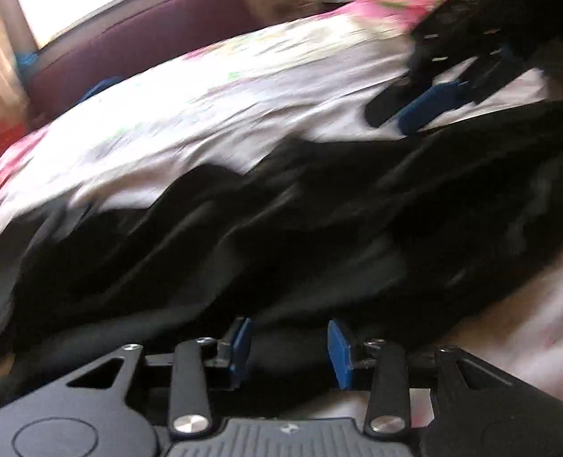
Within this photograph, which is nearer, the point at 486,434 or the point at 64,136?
the point at 486,434

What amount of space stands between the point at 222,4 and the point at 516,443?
7.544 feet

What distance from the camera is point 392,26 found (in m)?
0.71

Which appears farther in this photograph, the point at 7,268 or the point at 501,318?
the point at 7,268

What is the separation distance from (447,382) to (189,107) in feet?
2.06

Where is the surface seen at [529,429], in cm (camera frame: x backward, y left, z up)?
(-4.5, -5.0, -4.0)

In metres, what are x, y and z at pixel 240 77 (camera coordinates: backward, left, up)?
(-0.654, 0.087, 0.317)

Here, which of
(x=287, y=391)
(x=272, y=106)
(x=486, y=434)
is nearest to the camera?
(x=486, y=434)

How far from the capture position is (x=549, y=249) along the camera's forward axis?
18.1 cm

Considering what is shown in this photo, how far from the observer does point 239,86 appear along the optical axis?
62.0 cm

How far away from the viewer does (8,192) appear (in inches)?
21.09

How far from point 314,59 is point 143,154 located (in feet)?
1.36

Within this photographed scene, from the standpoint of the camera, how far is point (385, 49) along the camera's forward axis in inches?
24.65

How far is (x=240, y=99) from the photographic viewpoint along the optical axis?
0.56 meters

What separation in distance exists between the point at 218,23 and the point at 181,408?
2.24 m

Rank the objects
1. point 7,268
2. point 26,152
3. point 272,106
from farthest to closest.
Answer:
point 26,152
point 272,106
point 7,268

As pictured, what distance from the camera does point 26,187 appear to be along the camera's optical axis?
0.53m

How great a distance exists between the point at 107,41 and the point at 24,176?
158.9 cm

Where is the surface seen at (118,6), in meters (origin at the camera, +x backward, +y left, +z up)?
(-1.681, 1.088, 1.490)

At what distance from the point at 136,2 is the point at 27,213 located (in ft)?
6.85

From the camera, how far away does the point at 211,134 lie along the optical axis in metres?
0.47

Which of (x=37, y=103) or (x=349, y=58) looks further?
(x=37, y=103)

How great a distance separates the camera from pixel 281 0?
5.950 feet
